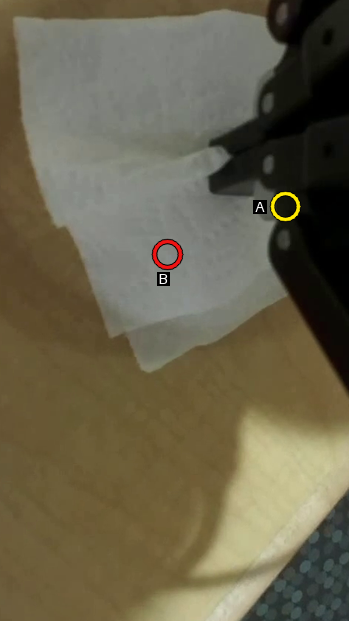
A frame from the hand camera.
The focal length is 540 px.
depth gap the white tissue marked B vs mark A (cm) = 5.1
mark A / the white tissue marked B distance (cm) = 5.9
